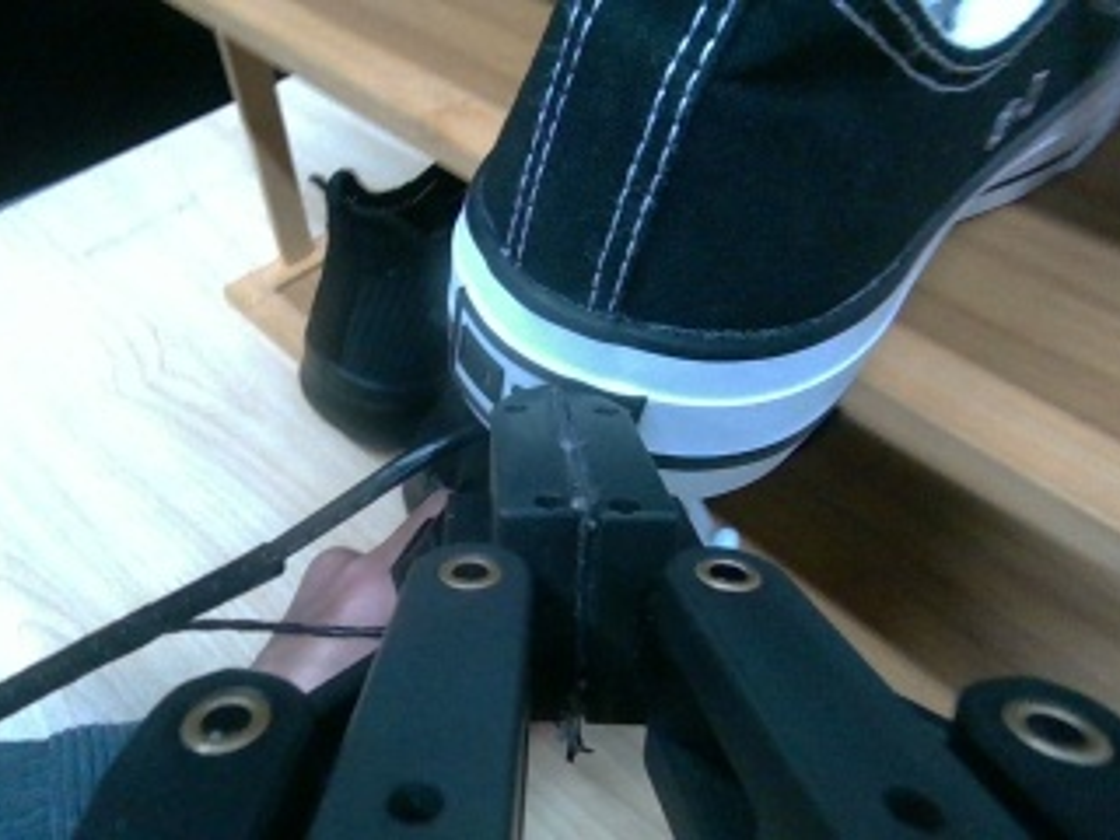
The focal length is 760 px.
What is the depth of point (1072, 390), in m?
0.152
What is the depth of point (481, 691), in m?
0.059
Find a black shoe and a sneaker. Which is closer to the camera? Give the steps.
Black shoe: pixel (372, 372), depth ~ 32.5 cm
Sneaker: pixel (743, 159), depth ~ 11.7 cm
Depths: 11.7 < 32.5
Answer: sneaker
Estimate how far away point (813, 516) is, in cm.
34.2
